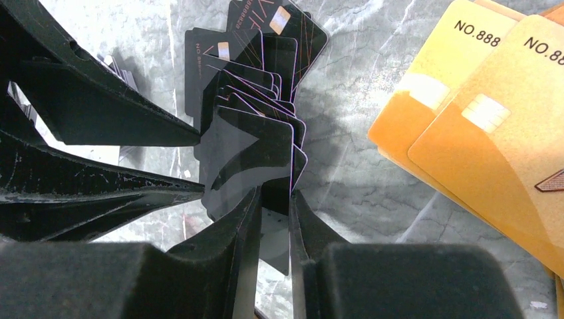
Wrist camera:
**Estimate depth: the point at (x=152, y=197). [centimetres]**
The camera is 14.7 cm from the point at (x=152, y=197).

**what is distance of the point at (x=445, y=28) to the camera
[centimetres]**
Close to 9.2 cm.

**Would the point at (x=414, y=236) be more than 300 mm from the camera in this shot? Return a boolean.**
False

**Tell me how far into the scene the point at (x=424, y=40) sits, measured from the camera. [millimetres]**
107 mm, roughly.

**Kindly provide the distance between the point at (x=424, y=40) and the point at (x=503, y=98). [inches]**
They're about 1.4 in apart.

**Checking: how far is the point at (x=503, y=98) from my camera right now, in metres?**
The point at (x=503, y=98) sits about 0.087 m away.

